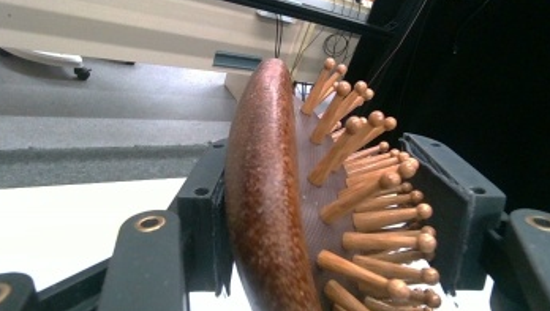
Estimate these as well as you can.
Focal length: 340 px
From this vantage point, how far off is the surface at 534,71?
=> The camera is 105.5 cm from the surface at 534,71.
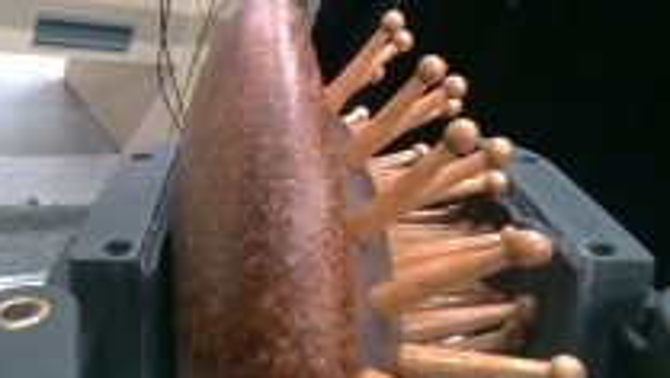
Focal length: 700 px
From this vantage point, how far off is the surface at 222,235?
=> The camera is 7.4 cm from the surface at 222,235.
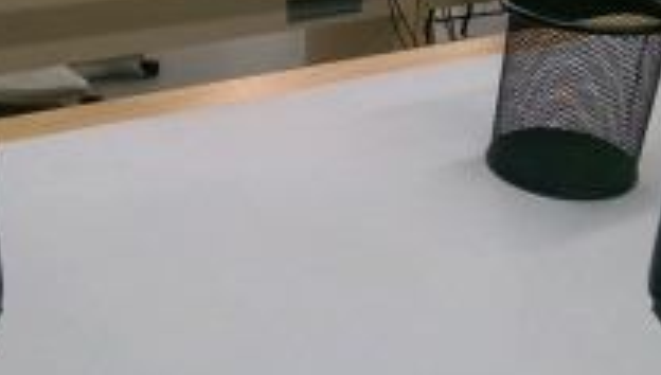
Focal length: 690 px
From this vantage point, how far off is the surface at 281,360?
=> The camera is 27.5 cm from the surface at 281,360.
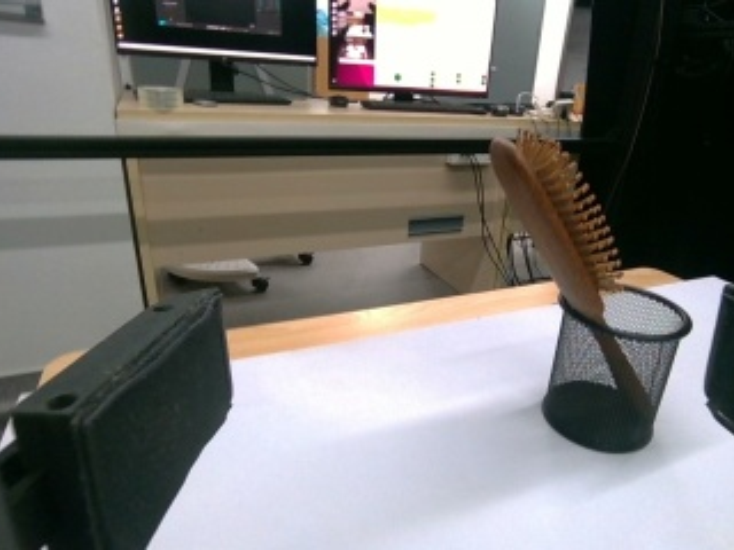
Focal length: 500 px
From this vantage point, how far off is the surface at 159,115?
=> The camera is 126.8 cm from the surface at 159,115.
